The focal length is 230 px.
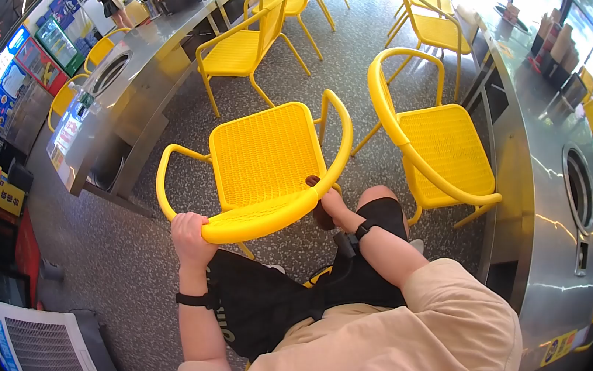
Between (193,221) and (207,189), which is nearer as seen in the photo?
(193,221)

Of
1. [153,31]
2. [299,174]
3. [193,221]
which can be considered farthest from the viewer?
[153,31]

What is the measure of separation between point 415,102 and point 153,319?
7.328 feet

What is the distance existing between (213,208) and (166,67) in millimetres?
858

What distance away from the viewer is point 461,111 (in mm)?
794

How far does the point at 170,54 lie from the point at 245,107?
0.659 meters

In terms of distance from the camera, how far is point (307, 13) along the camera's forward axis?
1916mm

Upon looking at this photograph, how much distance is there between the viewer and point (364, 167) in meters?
1.225

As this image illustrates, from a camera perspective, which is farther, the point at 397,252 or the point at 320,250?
the point at 320,250

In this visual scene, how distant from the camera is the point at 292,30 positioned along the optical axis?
1.844m

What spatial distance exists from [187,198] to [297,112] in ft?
2.860

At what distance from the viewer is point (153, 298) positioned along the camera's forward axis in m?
1.047

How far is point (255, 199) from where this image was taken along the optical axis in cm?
78.0

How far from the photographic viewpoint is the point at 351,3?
6.322 feet

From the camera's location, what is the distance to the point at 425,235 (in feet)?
3.530

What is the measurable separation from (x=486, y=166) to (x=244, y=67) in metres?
1.283

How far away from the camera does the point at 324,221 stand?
0.651 m

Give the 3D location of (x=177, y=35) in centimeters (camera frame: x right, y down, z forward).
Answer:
(-66.0, -81.6, 91.9)

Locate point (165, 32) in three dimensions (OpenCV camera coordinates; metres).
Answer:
(-1.029, -1.179, 1.253)

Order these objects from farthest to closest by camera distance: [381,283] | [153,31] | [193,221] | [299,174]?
1. [153,31]
2. [299,174]
3. [381,283]
4. [193,221]

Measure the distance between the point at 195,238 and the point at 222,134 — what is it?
0.612m

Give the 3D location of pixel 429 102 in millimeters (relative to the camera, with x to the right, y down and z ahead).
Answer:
(976, -589, 1367)

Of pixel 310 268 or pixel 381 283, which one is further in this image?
pixel 310 268
